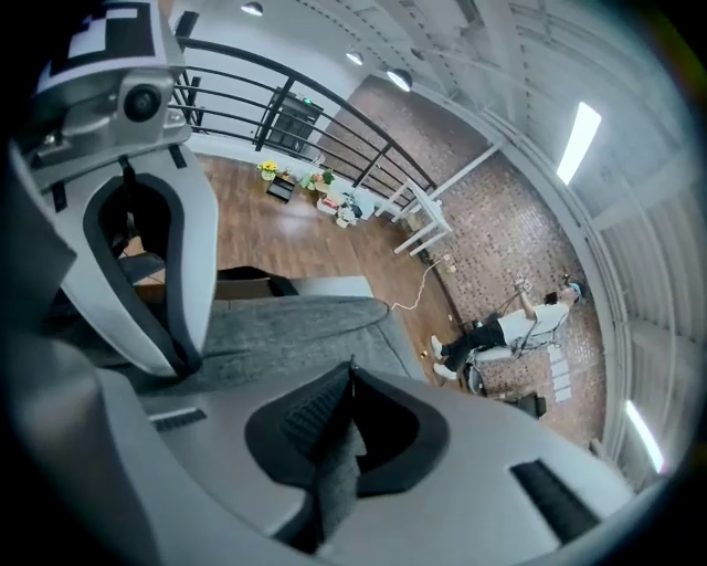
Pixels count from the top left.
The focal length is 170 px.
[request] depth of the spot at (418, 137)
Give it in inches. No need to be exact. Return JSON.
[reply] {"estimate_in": 117}
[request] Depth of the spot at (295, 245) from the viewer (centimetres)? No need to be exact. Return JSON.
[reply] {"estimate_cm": 130}
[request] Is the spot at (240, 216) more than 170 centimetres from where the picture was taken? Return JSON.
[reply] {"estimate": false}
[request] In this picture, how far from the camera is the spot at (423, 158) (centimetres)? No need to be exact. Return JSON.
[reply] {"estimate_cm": 297}
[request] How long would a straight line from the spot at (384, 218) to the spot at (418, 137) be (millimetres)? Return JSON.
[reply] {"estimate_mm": 2381}
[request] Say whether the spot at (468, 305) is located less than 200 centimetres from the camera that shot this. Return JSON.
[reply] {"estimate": false}
